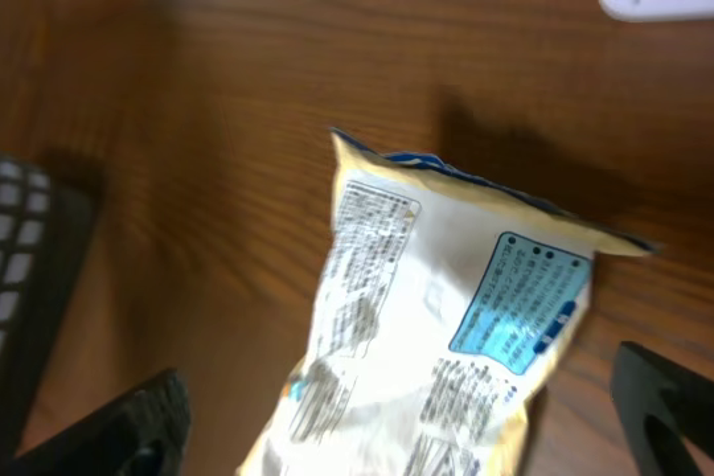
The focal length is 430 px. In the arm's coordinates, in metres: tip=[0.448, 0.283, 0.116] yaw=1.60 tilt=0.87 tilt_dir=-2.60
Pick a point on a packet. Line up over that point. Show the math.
Packet: at (451, 298)
Going straight down, the gripper lands at: (496, 383)
Offset right in the image ≈ -0.006 m
Offset up in the image ≈ 0.029 m
Image right, in the arm's axes = (cos(yaw), sin(yaw)) = (cos(1.60), sin(1.60)) = (-0.029, 1.000)
Image up, in the arm's axes = (-sin(yaw), cos(yaw)) = (-1.000, -0.029)
Move = offset right × image right + offset up × image up = -0.006 × (-0.029, 1.000) + 0.029 × (-1.000, -0.029) = (-0.029, -0.007) m
New position = tip + move = (0.448, 0.283) + (-0.029, -0.007) = (0.419, 0.276) m
Length of the move = √((-0.029)² + (-0.007)²) = 0.030 m
Already lined up (within 0.02 m)? 0.030 ≥ 0.02, so no
